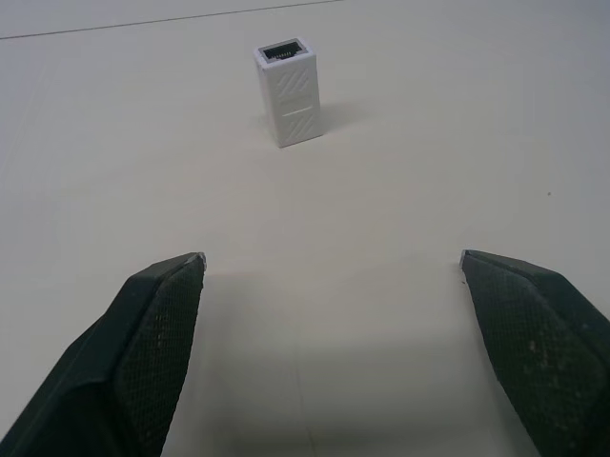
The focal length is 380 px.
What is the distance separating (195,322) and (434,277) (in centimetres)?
6.4

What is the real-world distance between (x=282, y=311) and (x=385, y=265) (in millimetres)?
32

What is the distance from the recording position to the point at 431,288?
0.337ft

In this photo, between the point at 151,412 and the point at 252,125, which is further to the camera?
the point at 252,125

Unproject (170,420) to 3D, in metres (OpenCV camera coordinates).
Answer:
(-0.027, 0.038, 0.074)

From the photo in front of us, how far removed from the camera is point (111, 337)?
0.060 metres

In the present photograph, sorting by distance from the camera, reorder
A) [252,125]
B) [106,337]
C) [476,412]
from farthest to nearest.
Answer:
[252,125], [476,412], [106,337]

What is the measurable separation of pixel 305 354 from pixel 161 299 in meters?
0.040

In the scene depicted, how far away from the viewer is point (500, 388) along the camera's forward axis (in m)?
0.087

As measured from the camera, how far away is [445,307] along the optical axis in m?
0.099

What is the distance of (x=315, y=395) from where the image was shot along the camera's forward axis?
0.290 ft

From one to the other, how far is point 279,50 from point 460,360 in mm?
112

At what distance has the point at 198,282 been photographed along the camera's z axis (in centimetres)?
9.2

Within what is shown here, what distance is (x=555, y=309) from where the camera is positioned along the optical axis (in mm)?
64

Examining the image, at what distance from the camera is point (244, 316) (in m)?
0.100

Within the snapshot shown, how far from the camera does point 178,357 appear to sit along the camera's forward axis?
7.8cm

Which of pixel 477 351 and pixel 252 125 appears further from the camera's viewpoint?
pixel 252 125

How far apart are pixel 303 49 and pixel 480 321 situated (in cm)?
10.2

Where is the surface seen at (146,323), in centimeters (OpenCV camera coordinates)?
(-2.7, 1.6, 6.4)

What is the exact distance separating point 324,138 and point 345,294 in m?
0.073

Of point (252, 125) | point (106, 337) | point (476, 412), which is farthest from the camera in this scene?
point (252, 125)

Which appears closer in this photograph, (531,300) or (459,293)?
(531,300)

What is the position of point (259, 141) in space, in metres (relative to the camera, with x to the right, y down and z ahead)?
(-0.019, -0.037, 0.155)
